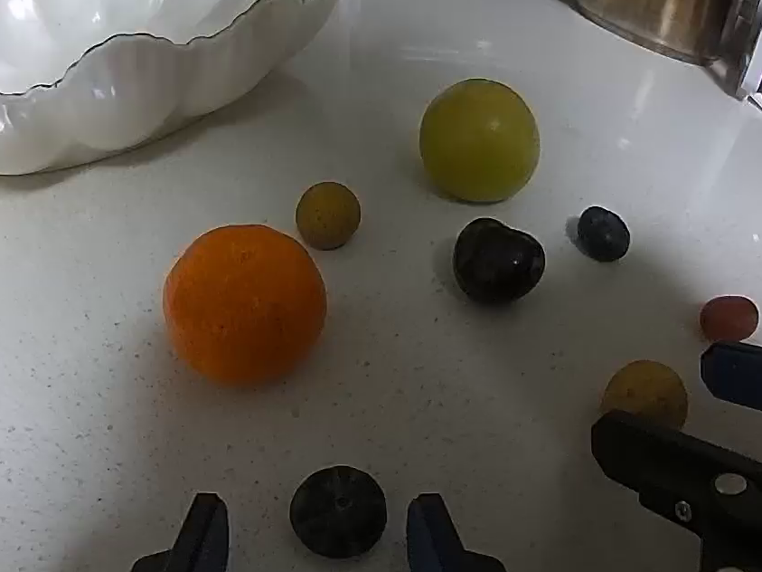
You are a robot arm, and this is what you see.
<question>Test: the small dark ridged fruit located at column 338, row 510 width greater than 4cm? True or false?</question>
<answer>false</answer>
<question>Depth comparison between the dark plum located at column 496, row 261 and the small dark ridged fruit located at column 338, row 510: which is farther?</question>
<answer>the dark plum</answer>
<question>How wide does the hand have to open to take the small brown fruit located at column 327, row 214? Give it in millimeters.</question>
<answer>23mm</answer>
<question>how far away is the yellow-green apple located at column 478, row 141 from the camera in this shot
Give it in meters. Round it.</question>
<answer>0.18m</answer>
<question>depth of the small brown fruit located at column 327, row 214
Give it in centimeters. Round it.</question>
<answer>18cm</answer>
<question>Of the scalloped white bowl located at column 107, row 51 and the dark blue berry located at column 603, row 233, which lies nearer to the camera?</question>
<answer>the scalloped white bowl</answer>
